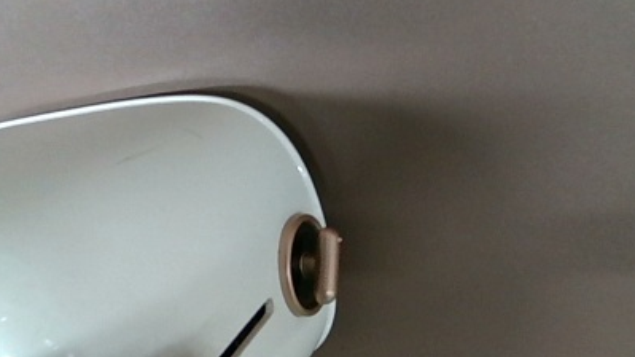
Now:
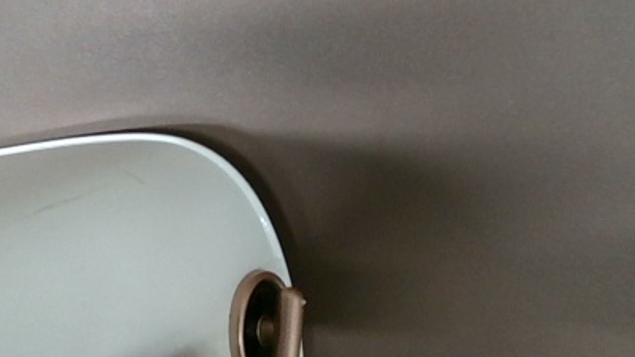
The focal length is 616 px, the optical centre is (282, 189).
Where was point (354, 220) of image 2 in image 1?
[372, 166]
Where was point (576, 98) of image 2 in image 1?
[566, 52]
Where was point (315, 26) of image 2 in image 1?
out of view
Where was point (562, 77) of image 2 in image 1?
[553, 34]
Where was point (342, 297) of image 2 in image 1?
[363, 234]
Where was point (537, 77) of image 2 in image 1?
[531, 35]
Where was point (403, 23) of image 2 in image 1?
out of view
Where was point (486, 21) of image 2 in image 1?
out of view
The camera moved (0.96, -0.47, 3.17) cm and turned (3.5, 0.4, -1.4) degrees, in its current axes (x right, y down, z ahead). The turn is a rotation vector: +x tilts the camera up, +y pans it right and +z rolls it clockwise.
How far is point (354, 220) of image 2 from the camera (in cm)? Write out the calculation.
In image 1: (372, 166)
Lens distortion: small
Without the rotation = (372, 166) rotated by (-3.5, -0.4, 1.4) degrees = (368, 206)
Shift in x = 368 - 354 = 14 px
Pixels from centre = 368 - 282 = 86 px
Depth = (focal length * move right - pixels from centre * move ahead) / shift = (616 * 0.96 - 86 * 3.17) / 14 = (591.36 - 272.62) / 14 = 318.74 / 14 = 22.8 cm
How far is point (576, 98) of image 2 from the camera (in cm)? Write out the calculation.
In image 1: (566, 52)
Lens distortion: small
Without the rotation = (566, 52) rotated by (-3.5, -0.4, 1.4) degrees = (560, 98)
Shift in x = 560 - 576 = -16 px
Pixels from centre = 560 - 282 = 278 px
Depth = (focal length * move right - pixels from centre * move ahead) / shift = (616 * 0.96 - 278 * 3.17) / (-16) = (591.36 - 881.26) / (-16) = -289.9 / (-16) = 18.1 cm
